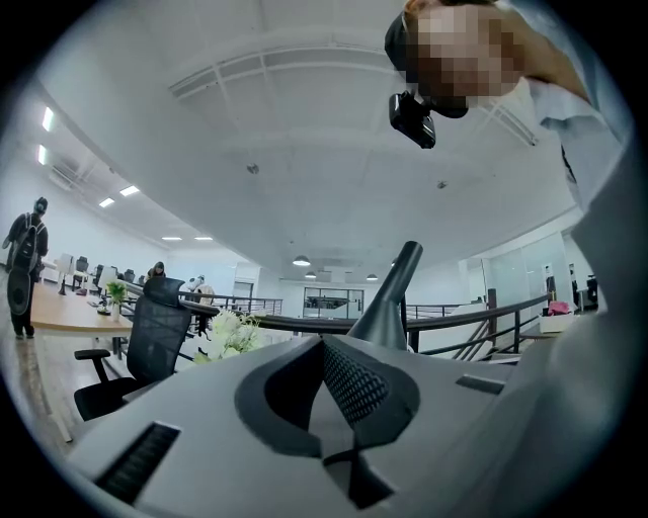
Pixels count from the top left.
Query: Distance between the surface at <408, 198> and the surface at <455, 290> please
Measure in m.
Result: 3.12
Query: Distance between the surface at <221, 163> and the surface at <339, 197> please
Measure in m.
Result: 2.64
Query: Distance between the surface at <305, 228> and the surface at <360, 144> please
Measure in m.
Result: 3.07
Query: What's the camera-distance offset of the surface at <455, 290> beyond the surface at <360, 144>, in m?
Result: 1.54
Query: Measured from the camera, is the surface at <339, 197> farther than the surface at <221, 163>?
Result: Yes.
